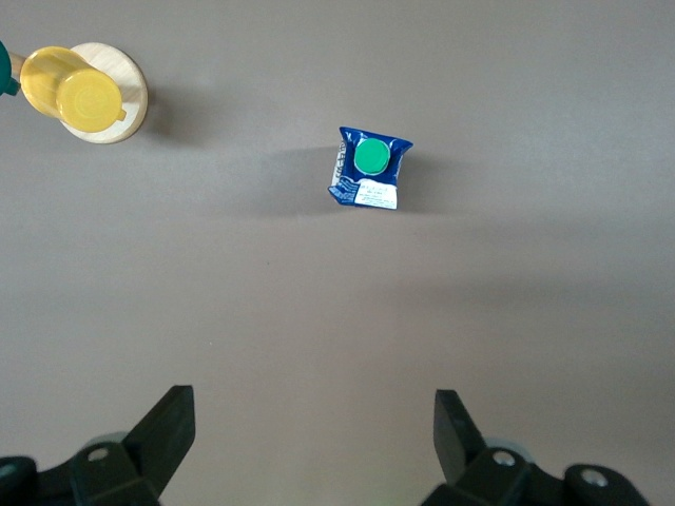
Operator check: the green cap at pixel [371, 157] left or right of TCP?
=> Right.
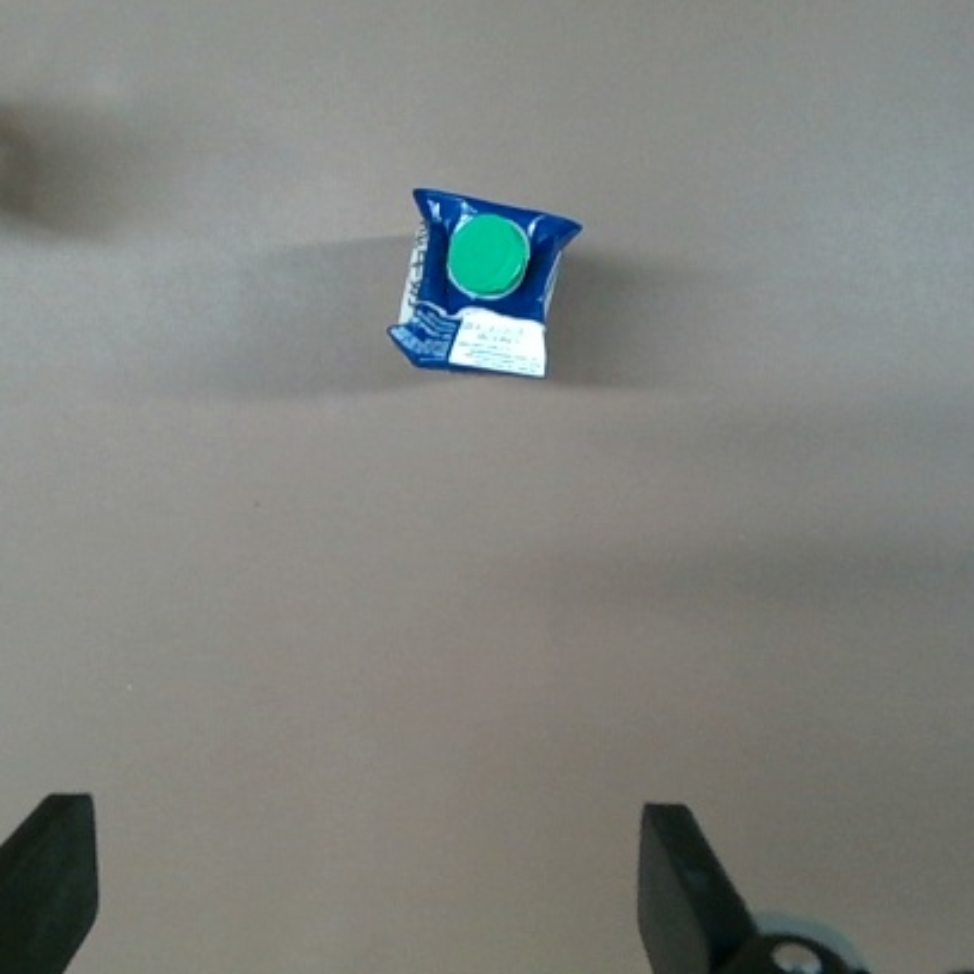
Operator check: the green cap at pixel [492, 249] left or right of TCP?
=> Right.
